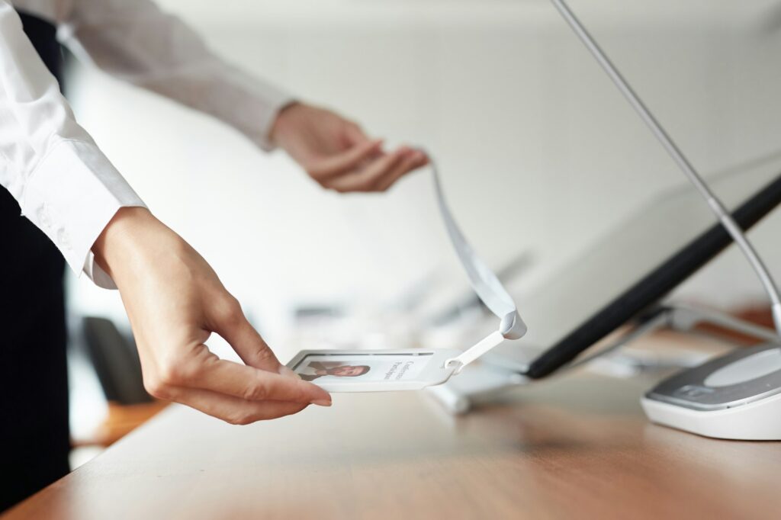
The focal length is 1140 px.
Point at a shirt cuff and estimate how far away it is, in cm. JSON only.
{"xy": [76, 202], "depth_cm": 61.5}
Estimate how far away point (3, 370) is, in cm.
87.3
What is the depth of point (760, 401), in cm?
65.4
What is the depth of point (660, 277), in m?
0.725
